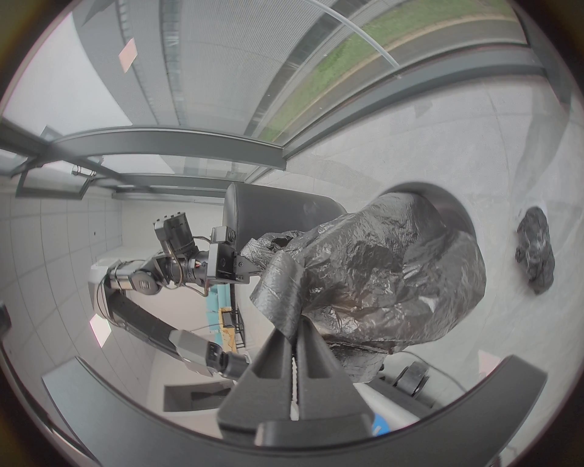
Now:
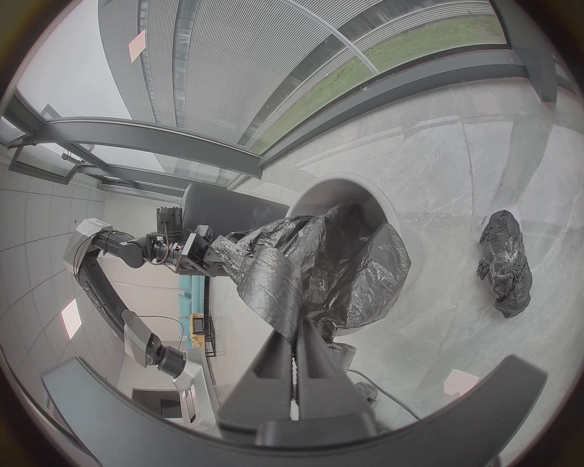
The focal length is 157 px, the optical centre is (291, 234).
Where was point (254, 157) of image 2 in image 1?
[275, 148]
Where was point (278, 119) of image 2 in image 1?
[305, 108]
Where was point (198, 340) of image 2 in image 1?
[229, 332]
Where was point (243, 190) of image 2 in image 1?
[264, 182]
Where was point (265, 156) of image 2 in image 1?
[288, 147]
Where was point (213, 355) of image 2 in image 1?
[243, 346]
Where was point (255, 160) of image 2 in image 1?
[277, 152]
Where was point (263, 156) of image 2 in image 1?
[286, 147]
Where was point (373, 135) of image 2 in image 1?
[414, 125]
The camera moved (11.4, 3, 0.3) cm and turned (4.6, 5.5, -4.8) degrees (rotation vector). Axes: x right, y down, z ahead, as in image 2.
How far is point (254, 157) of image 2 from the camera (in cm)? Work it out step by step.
In image 1: (275, 148)
Lens distortion: too large to triangulate
Estimated depth ≈ 107.9 cm
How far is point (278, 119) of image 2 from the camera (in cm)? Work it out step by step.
In image 1: (305, 108)
Lens distortion: too large to triangulate
Estimated depth ≈ 66.0 cm
